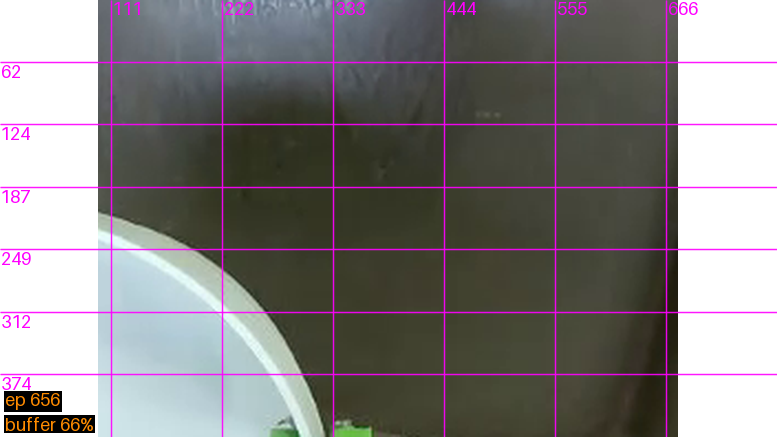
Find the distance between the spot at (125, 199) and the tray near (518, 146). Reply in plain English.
About 139 mm apart.

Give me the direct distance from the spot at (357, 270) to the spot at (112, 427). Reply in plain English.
About 123 mm, straight-line.

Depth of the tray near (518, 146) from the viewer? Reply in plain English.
Close to 268 mm.

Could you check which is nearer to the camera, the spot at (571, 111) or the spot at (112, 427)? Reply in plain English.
That would be the spot at (112, 427).

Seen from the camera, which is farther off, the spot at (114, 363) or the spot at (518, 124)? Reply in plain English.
The spot at (518, 124), it's more distant.

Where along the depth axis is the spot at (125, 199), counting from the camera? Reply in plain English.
I'd estimate 276 mm.

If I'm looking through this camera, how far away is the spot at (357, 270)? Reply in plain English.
That's 285 mm.

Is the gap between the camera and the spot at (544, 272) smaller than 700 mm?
Yes.

